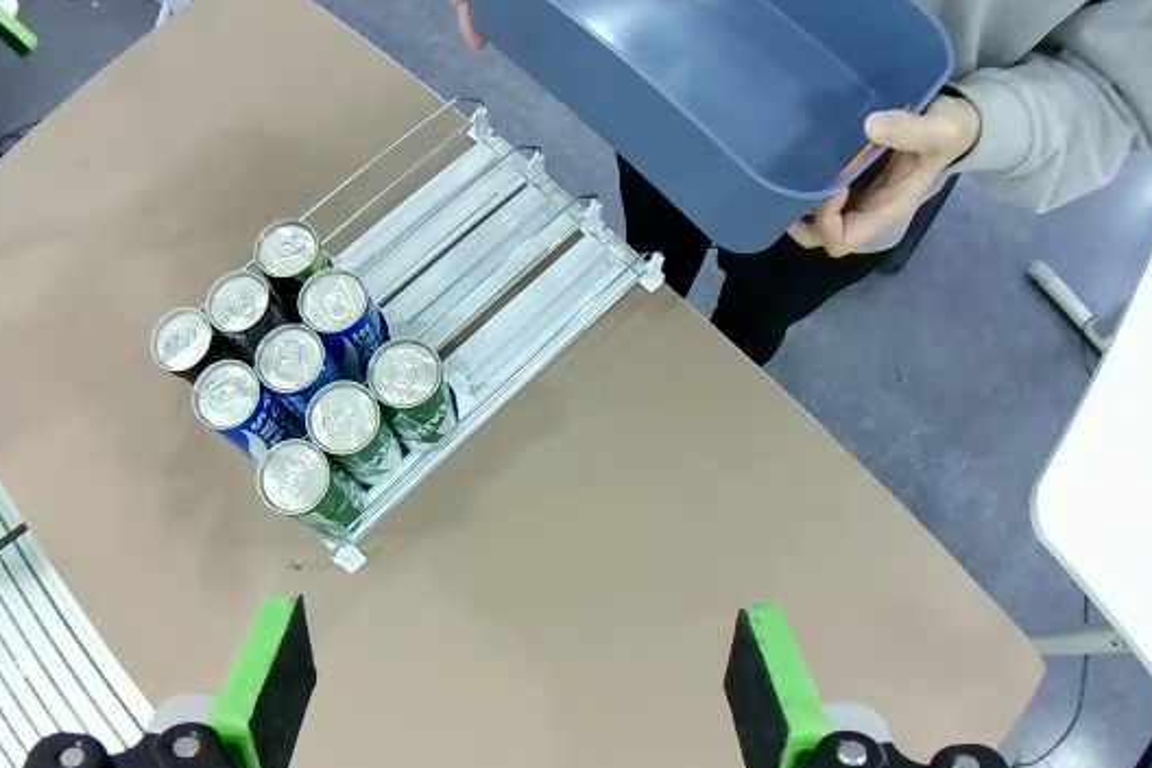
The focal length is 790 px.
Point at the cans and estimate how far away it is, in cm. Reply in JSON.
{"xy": [302, 393], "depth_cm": 54.1}
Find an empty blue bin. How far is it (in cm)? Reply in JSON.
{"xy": [705, 22], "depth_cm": 50.7}
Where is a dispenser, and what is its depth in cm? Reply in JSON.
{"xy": [489, 241], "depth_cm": 71.4}
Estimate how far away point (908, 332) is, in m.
1.637
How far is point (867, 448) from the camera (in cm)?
156.7
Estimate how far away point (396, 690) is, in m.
0.607
